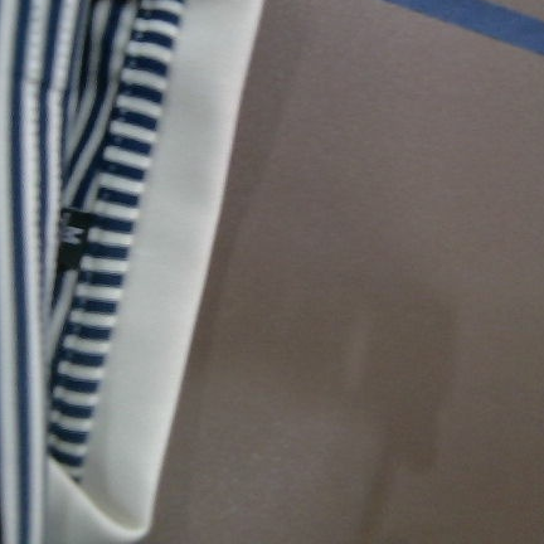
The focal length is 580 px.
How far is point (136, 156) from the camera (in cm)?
14.4
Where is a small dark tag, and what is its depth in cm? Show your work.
Pixel: (73, 223)
Edge pixels: (73, 269), (75, 210)
Span in the image = √((75 - 73)² + (269 - 210)²) = 59 px
Real span ≈ 1.5 cm
Depth = focal length · real span / span in the image = 580 · 1.5 / 59 = 14.7 cm
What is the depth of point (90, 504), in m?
0.142
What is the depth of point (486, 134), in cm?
17.6
